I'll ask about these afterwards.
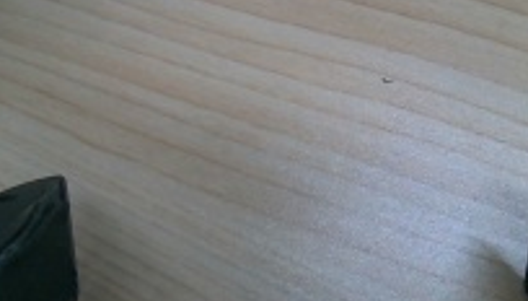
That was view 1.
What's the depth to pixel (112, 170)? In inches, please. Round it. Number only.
4

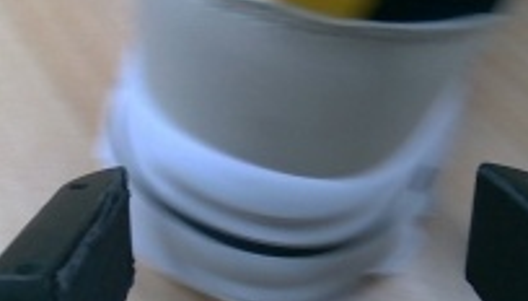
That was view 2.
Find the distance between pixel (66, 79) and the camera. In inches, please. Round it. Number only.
6

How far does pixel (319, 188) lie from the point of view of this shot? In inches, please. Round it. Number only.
4

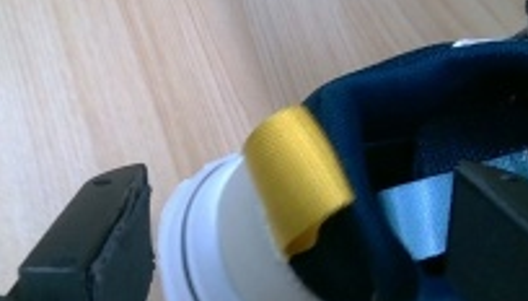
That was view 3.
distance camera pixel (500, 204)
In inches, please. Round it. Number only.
3

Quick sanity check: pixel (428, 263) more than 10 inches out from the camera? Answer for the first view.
no

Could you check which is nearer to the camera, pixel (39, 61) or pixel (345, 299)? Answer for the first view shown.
pixel (345, 299)

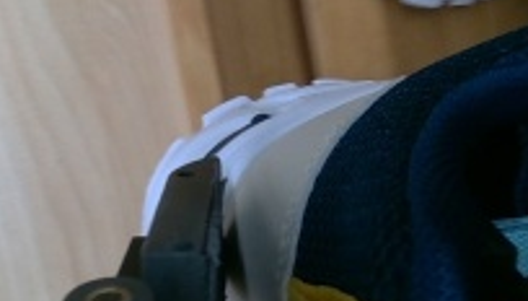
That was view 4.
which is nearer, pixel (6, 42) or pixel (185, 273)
pixel (185, 273)

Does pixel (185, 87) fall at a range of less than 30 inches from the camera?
yes

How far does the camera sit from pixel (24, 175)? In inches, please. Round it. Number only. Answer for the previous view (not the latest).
8

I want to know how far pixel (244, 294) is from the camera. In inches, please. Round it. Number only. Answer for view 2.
5

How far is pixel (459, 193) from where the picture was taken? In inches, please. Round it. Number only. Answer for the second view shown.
6

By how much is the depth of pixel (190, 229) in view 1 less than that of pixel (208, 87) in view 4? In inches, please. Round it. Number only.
9

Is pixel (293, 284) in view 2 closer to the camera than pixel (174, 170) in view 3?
yes

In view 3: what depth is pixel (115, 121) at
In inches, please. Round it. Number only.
9

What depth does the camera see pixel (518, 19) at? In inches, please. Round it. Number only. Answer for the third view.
10

